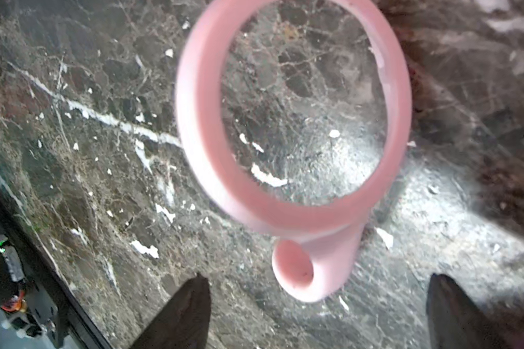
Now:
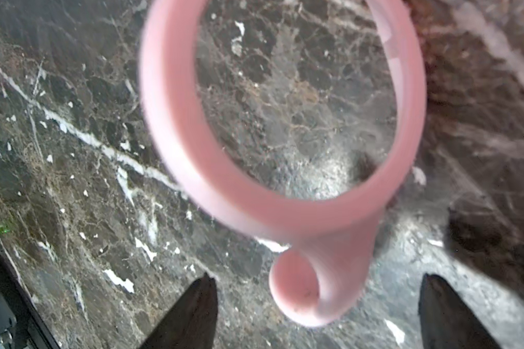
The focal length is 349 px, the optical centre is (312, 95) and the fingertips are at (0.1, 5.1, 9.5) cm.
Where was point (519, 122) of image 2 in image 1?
[463, 16]
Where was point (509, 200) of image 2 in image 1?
[464, 89]
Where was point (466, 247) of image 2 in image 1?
[434, 141]
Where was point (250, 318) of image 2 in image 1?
[260, 255]
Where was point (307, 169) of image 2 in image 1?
[296, 102]
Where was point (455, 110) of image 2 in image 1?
[411, 17]
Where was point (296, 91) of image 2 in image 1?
[279, 32]
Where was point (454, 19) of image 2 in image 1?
out of view
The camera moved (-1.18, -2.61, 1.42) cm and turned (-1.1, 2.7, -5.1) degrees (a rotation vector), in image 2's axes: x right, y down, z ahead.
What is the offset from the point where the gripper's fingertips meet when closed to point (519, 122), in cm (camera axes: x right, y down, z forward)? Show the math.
In image 1: (463, 16)
Lens distortion: small, but non-square pixels can throw off triangulation
Estimated depth ≈ 8.9 cm
Right of the camera = (x - centre x) · depth / focal length = (519 - 312) · 8.9 / 349 = 5.3 cm
Down from the camera = (y - centre y) · depth / focal length = (122 - 95) · 8.9 / 349 = 0.7 cm
From the fingertips = (right, down, depth) - fingertips = (5.3, 0.7, 8.9) - (0.1, 5.1, 9.5) = (5.2, -4.4, -0.6) cm
Is that point where the fingertips would close? no
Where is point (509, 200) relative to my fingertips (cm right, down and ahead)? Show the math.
In image 1: (464, 89)
Lens distortion: small
With the camera's turn undone = (464, 89) rotated by (1.1, -2.7, 5.1) degrees = (445, 95)
Disparity in y = 95 - 200 = -105 px
Pixels from centre = 95 - 95 = 0 px
Depth = (focal length · move down - pixels from centre · move ahead) / disparity = (349 · (-2.61) - 0 · 1.42) / (-105) = (-910.89 - 0) / (-105) = -910.89 / (-105) = 8.7 cm
Right of the camera ≈ 4.9 cm
Down from the camera ≈ 2.4 cm
From the fingertips = (right, down, depth) - fingertips = (4.9, 2.4, 8.7) - (0.1, 5.1, 9.5) = (4.8, -2.7, -0.8) cm
Is that point where the fingertips would close? no
